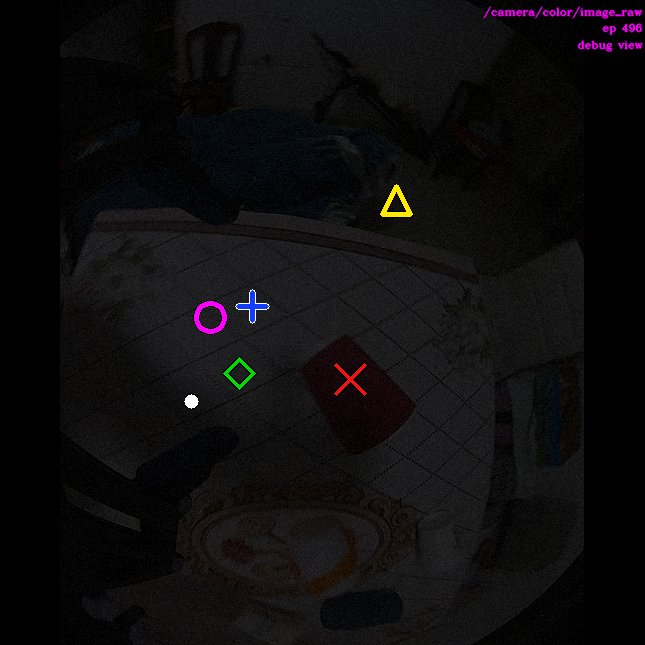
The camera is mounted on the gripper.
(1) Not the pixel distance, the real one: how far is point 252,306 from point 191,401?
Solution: 135 millimetres
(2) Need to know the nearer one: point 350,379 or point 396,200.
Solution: point 350,379
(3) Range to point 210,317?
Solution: 280 millimetres
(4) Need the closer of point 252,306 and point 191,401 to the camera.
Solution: point 191,401
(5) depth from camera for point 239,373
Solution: 269 millimetres
